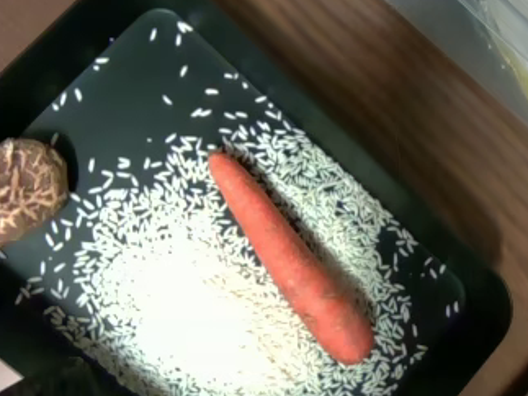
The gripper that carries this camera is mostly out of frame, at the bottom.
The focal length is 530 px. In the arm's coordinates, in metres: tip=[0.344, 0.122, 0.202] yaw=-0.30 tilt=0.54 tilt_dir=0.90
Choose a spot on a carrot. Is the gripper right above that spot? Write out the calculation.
Carrot: at (319, 298)
Going straight down, the gripper lands at: (266, 273)
Offset right in the picture ≈ 0.027 m
Offset up in the picture ≈ -0.012 m
Picture right, in the arm's axes = (cos(yaw), sin(yaw)) = (cos(-0.30), sin(-0.30)) = (0.955, -0.296)
Picture up, in the arm's axes = (-sin(yaw), cos(yaw)) = (0.296, 0.955)
Move = offset right × picture right + offset up × picture up = 0.027 × (0.955, -0.296) + (-0.012) × (0.296, 0.955) = (0.022, -0.019) m
Target = tip + move = (0.344, 0.122) + (0.022, -0.019) = (0.366, 0.103) m
Distance to move = √(0.022² + (-0.019)²) = 0.029 m
Lined up (within 0.02 m)? 0.029 ≥ 0.02, so no
